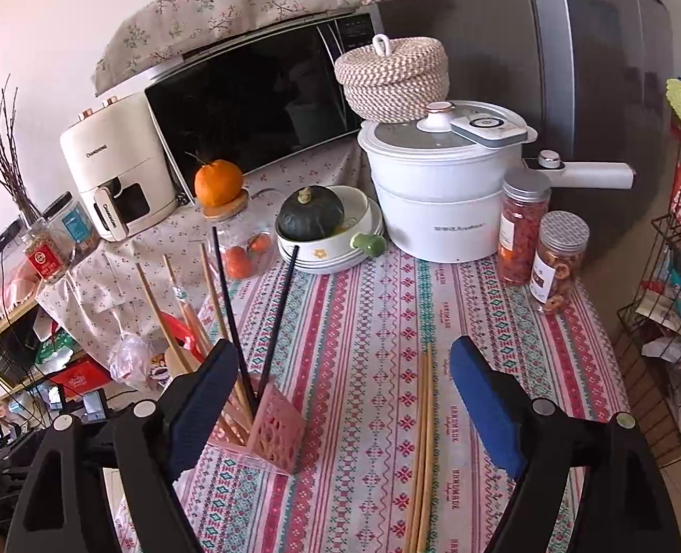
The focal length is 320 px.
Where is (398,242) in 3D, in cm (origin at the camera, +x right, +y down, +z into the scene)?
(8.6, -5.0, 46.8)

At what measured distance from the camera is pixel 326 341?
1.324 feet

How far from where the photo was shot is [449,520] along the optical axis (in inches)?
8.34

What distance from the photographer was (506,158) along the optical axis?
0.315 metres

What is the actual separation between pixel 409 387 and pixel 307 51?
0.564 metres

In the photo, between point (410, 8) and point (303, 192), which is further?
point (410, 8)

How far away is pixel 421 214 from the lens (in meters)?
0.385

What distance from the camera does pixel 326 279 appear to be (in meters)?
0.487

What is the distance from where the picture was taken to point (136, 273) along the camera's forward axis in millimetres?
620

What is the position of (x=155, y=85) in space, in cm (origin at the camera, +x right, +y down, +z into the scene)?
(-32.0, -32.1, 40.5)

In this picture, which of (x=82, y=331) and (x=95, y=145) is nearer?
(x=95, y=145)

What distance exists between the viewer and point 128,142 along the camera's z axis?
50.1 cm

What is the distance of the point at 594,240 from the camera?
61.4cm

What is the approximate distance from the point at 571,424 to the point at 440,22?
76.3 centimetres

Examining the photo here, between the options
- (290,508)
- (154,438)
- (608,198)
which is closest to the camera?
(154,438)

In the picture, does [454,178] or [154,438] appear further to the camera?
[454,178]

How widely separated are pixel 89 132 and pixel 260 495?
0.677 meters

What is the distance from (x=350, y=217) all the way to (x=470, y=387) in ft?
1.324

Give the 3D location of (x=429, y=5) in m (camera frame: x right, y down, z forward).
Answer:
(0.199, -0.602, 0.502)

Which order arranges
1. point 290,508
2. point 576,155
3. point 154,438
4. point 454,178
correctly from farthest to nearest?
point 576,155
point 454,178
point 290,508
point 154,438

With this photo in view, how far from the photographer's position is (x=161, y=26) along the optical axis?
33.4cm

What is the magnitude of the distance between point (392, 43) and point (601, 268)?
782mm

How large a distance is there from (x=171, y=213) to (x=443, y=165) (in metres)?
0.588
